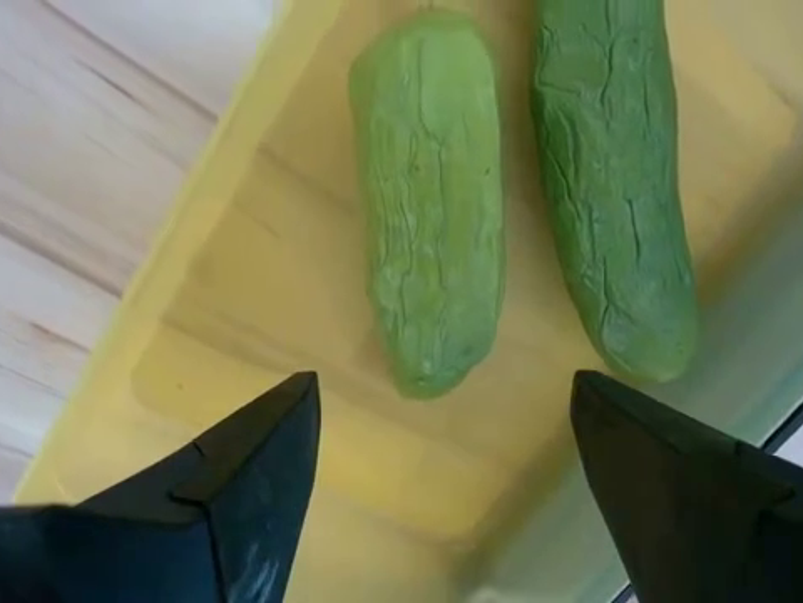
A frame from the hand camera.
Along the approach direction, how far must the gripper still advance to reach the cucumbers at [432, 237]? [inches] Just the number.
2.5
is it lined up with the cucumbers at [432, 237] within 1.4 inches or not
yes
